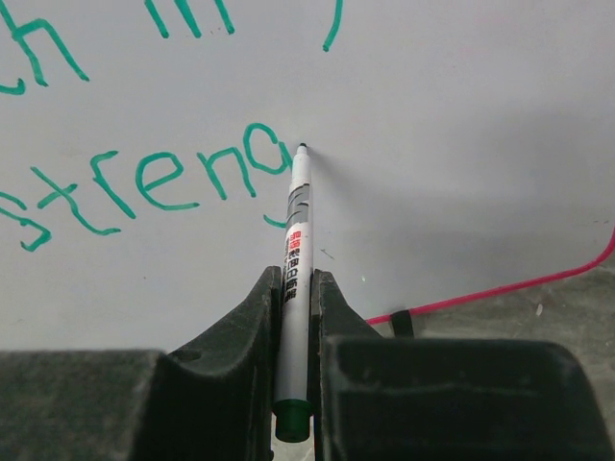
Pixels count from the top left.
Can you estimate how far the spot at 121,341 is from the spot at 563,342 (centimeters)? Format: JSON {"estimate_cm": 29.9}
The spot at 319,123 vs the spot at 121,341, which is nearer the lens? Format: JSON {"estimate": "spot at 319,123"}
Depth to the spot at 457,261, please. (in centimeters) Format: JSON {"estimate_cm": 25.7}
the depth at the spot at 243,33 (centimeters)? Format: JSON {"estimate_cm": 16.6}
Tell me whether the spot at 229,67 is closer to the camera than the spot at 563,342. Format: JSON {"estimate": true}
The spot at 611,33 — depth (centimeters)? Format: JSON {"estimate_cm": 18.1}
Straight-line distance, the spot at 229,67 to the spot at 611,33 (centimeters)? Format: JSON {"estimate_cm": 17.1}
